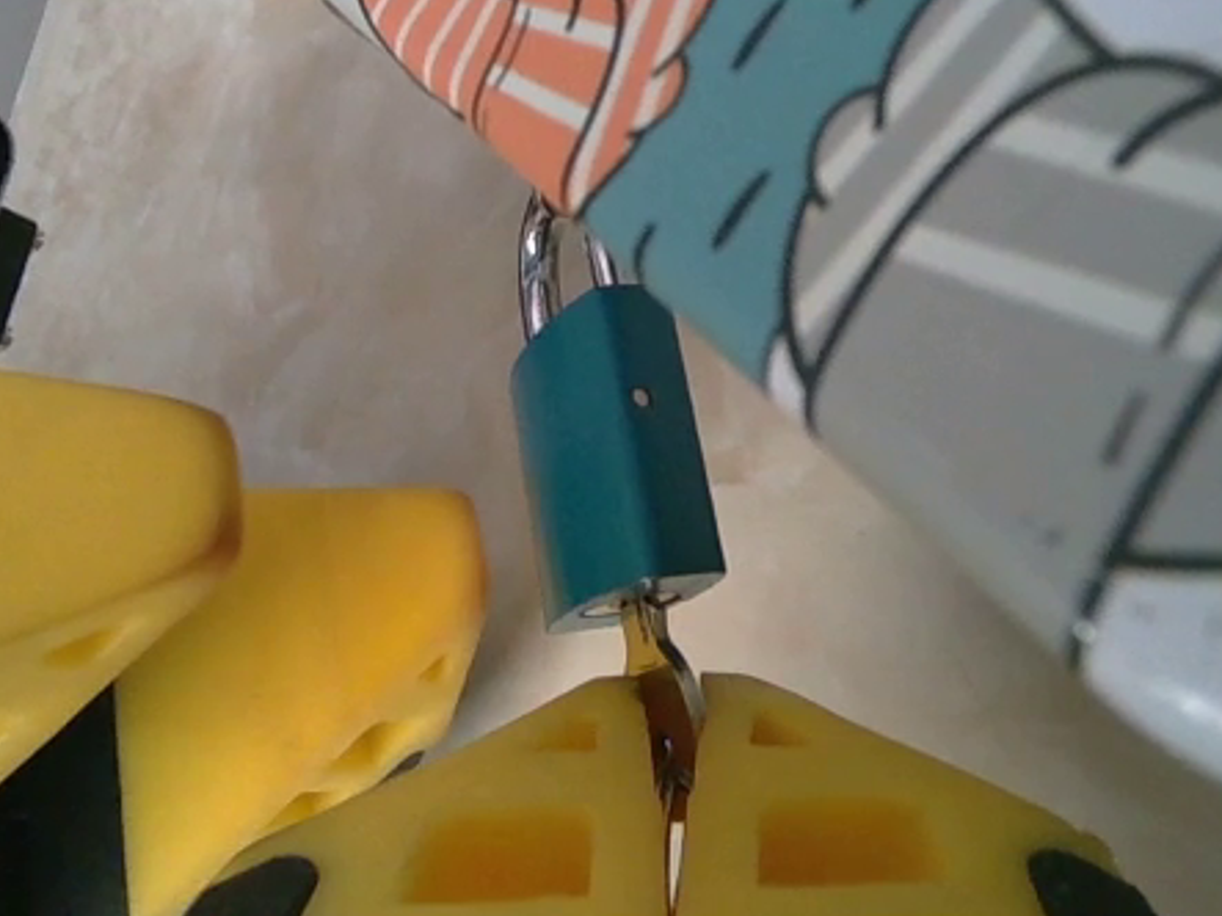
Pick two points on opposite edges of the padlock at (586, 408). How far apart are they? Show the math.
Actual size ~ 1.6 cm
Edge pixels: (515, 419), (687, 394)
Size in the image = sqrt((687 - 515)**2 + (419 - 394)**2) = 174 px
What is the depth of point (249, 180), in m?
0.28
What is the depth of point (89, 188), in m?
0.38
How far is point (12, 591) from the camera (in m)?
0.08
